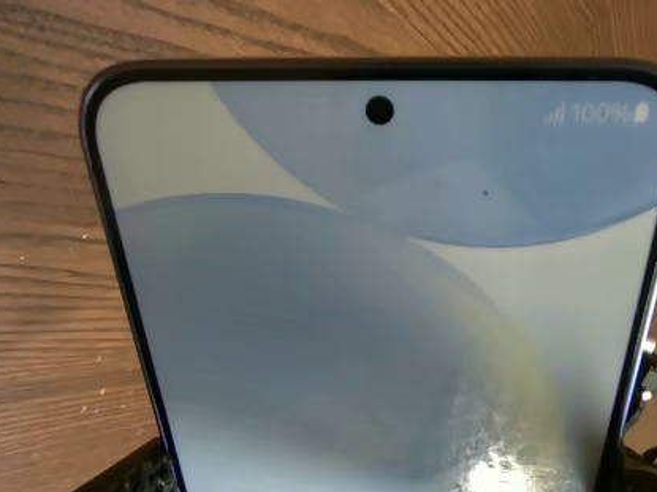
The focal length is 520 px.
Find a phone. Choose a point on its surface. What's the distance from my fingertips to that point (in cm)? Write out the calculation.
Where the fingertips would meet: at (393, 468), depth ≈ 9.5 cm
Phone: at (388, 220), depth ≈ 6.9 cm
Ahead = object depth − fingertip depth = 6.9 − 9.5 = -2.6 cm
Right of the fingertips ≈ 0.0 cm
Down from the fingertips ≈ -4.2 cm
Total distance = √(ahead² + right² + down²) = √((-2.6)² + 0.0² + (-4.2)²) = 4.9 cm
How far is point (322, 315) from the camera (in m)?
0.076
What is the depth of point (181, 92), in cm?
6.3
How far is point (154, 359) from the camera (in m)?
0.080
